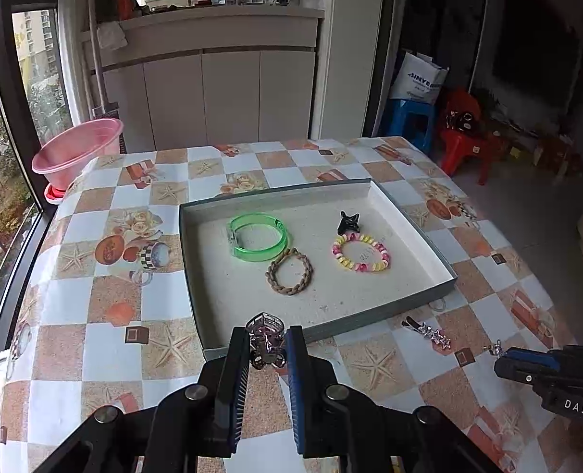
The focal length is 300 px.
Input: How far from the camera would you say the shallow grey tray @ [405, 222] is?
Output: approx. 15.3 in
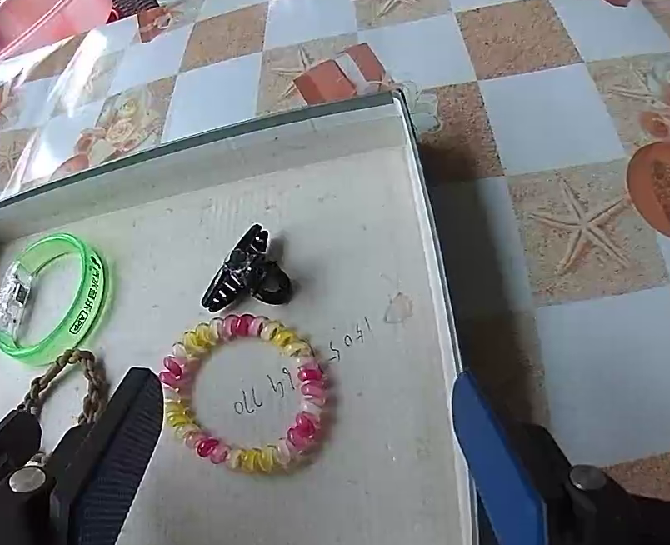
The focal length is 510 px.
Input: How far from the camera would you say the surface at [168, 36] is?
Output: approx. 14.2 in
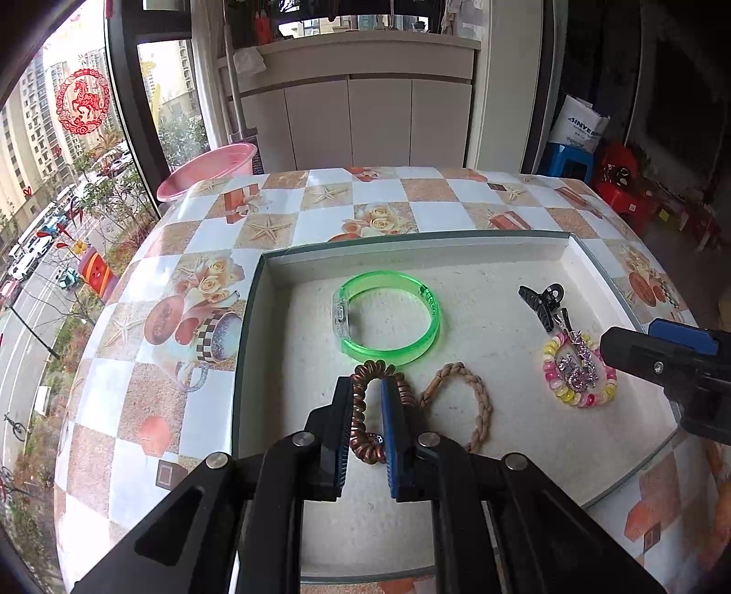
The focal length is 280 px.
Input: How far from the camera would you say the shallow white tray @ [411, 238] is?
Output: approx. 8.4 in
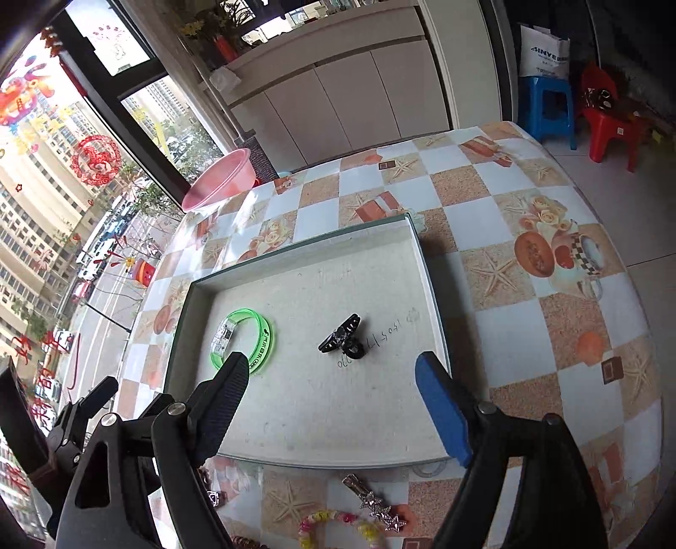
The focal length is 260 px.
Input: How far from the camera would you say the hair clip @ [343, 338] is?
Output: approx. 8.3 in
